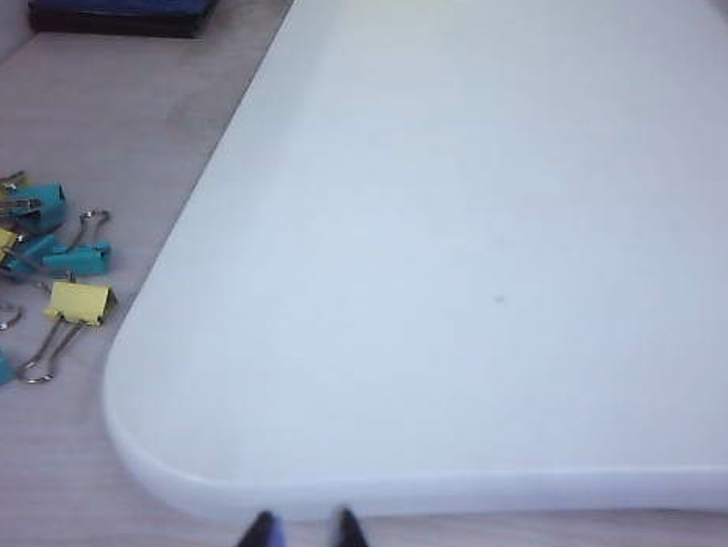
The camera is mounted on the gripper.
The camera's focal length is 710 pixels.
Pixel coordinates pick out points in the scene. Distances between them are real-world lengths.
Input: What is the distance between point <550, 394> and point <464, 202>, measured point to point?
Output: Best guess: 9.1 cm.
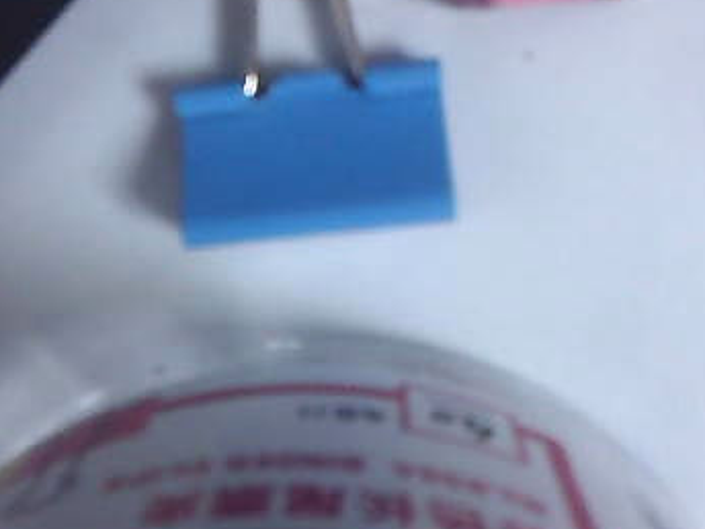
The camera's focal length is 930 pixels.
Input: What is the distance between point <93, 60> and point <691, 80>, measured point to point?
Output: Best guess: 5.5 cm.
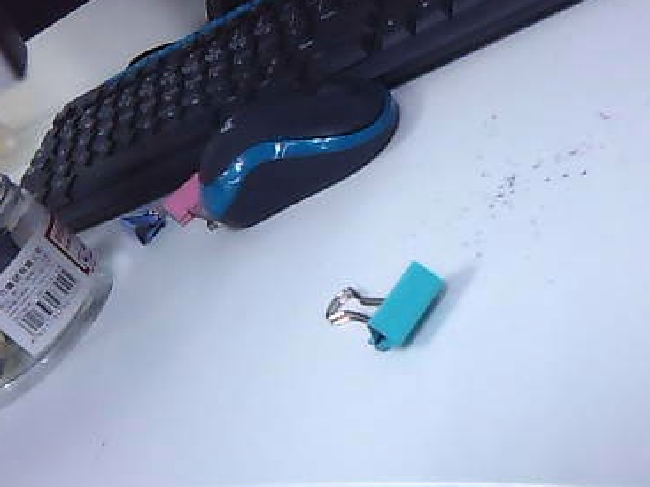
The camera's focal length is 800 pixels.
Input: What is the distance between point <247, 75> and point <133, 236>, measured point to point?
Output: Best guess: 10.6 cm.
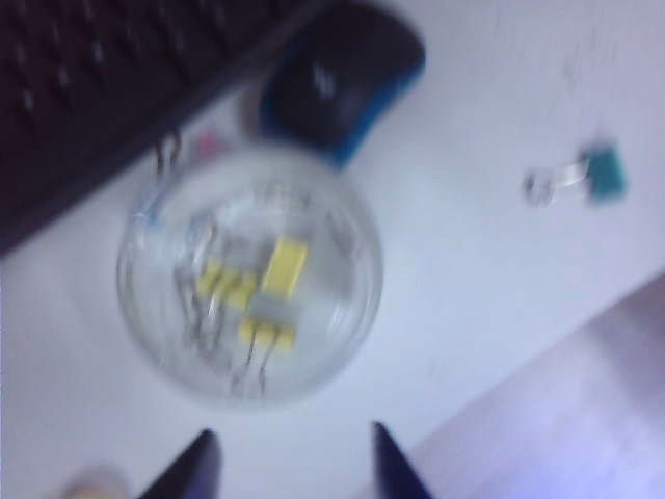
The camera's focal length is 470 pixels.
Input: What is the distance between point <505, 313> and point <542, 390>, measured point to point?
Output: Best guess: 8.0 cm.
